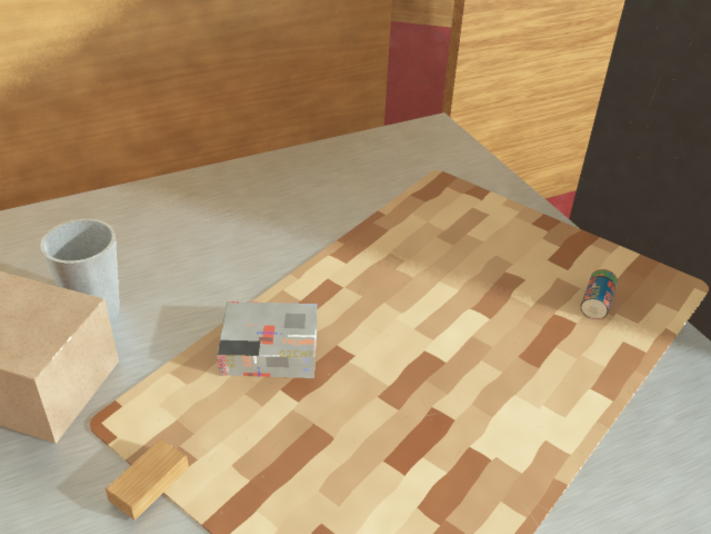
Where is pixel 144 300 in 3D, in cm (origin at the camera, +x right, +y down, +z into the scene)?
(-21.3, 3.4, 78.0)

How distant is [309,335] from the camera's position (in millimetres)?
707

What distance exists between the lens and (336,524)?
1.940 feet

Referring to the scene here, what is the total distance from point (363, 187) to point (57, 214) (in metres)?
0.363

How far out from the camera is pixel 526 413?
684 millimetres

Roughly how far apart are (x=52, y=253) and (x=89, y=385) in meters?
0.136

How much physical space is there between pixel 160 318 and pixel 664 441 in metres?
0.470

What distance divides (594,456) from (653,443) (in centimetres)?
5.5

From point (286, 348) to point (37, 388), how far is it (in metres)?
0.211

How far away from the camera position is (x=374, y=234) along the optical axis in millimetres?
875

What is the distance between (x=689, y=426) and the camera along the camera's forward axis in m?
0.683

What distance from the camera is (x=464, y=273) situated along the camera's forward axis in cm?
82.8

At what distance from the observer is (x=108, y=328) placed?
0.681 metres

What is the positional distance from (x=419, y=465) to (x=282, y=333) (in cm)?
17.1

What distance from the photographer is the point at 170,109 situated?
112.4cm

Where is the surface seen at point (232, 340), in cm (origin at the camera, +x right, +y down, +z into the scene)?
(-11.0, 6.6, 69.8)

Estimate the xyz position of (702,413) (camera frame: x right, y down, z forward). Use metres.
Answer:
(0.301, 0.127, 0.695)

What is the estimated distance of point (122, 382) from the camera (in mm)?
695
